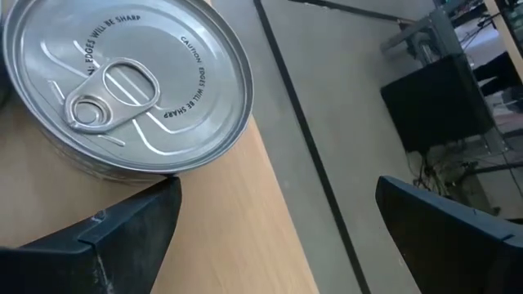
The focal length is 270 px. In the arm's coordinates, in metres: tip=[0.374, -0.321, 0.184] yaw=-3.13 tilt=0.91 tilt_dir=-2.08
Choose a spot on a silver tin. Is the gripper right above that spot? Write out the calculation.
Silver tin: pixel (129, 70)
Going straight down, the gripper lands at: (238, 207)
Offset right in the picture ≈ -0.066 m
Offset up in the picture ≈ 0.038 m
Picture right, in the arm's axes = (cos(yaw), sin(yaw)) = (cos(-3.13), sin(-3.13)) = (-1.000, -0.012)
Picture up, in the arm's axes = (-sin(yaw), cos(yaw)) = (0.012, -1.000)
Move = offset right * picture right + offset up * picture up = -0.066 * (-1.000, -0.012) + 0.038 * (0.012, -1.000) = (0.066, -0.037) m
Goal = tip + move = (0.374, -0.321) + (0.066, -0.037) = (0.440, -0.358) m
Length of the move = sqrt(0.066^2 + (-0.037)^2) = 0.076 m
Lined up (within 0.02 m)? 0.076 >= 0.02, so no
